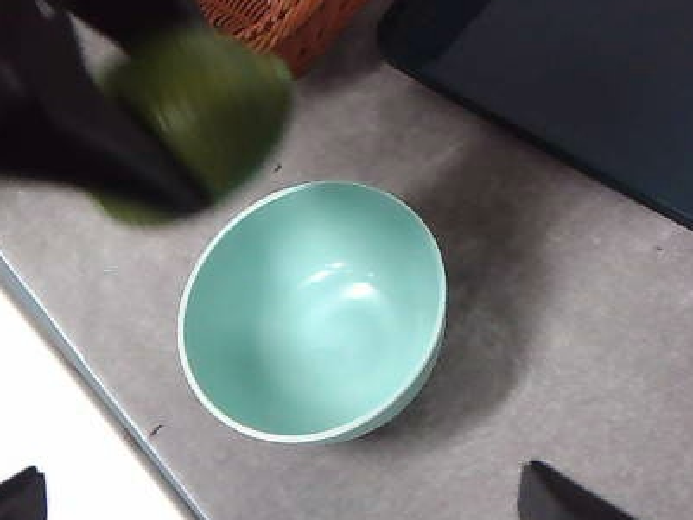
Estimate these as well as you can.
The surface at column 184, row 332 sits 13 inches from the camera.
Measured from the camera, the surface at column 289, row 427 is 13 inches away.
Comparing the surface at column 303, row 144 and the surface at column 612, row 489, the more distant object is the surface at column 303, row 144.
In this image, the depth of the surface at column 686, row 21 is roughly 15 inches.
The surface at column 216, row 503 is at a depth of 14 inches.
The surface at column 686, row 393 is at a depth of 12 inches.
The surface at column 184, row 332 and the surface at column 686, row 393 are 8 inches apart.
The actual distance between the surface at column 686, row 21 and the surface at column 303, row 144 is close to 8 inches.
